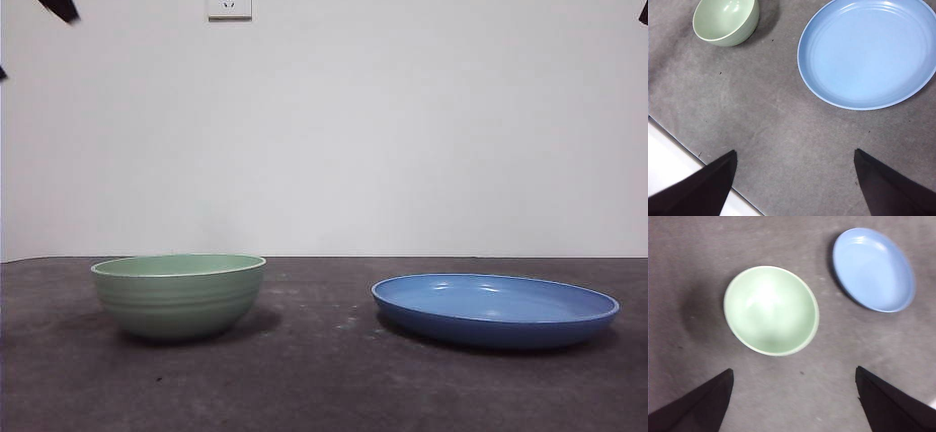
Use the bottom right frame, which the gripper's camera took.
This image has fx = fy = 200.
width across the bowl located at (770, 310) (inches): 5.6
closest to lens, the bowl located at (770, 310) or the plate located at (873, 269): bowl
